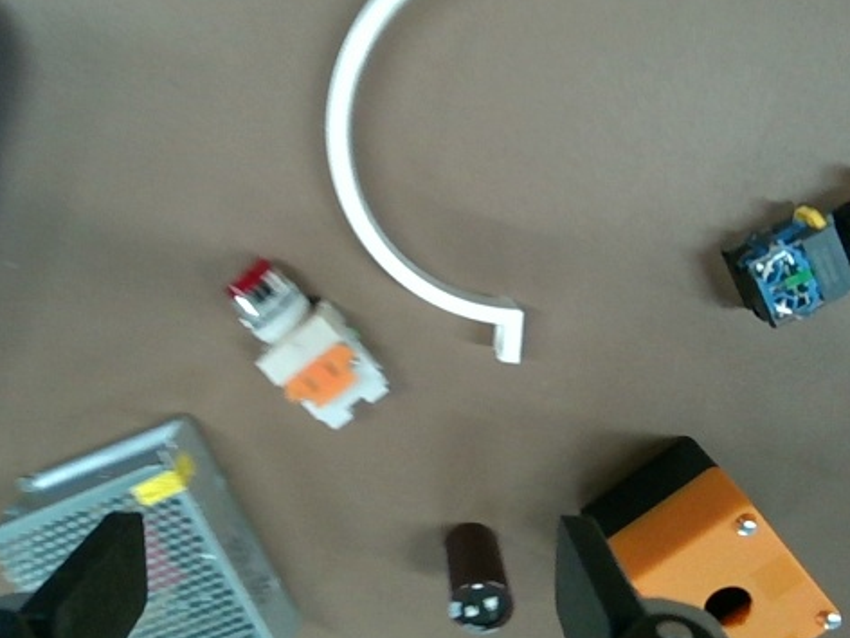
Before the grasp: does the capacitor fit within a 10mm grip aperture? Yes or no?
Answer:
No.
